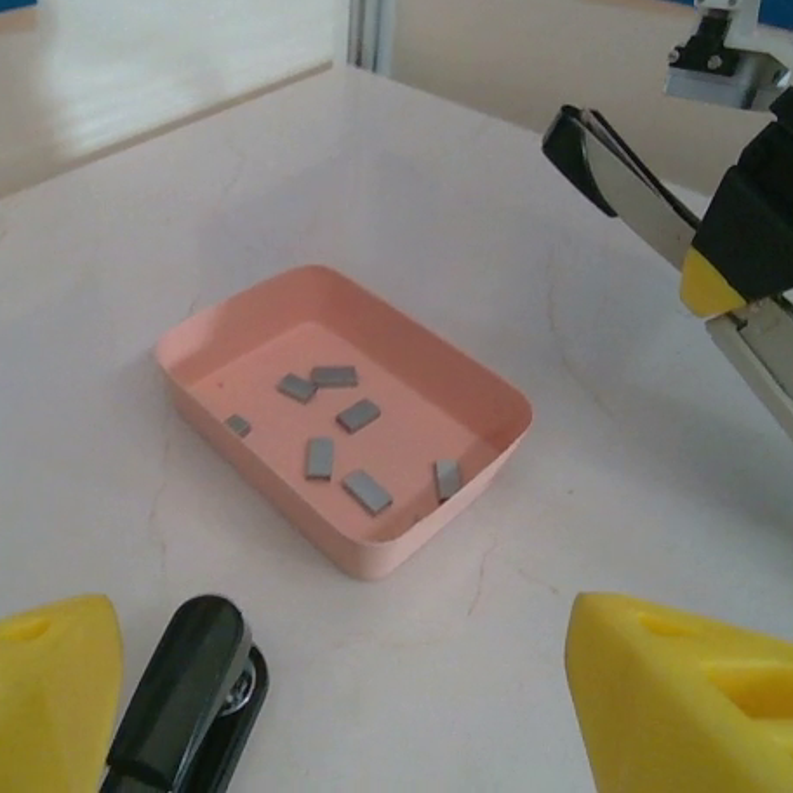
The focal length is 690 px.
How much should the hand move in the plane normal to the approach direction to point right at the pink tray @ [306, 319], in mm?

Go 21mm left and 90mm down.

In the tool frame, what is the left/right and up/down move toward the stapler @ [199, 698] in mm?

Move 47mm left and 126mm down.

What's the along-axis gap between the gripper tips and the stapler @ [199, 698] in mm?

That'd be 90mm.

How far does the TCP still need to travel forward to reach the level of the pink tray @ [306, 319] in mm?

The pink tray is 352mm ahead.

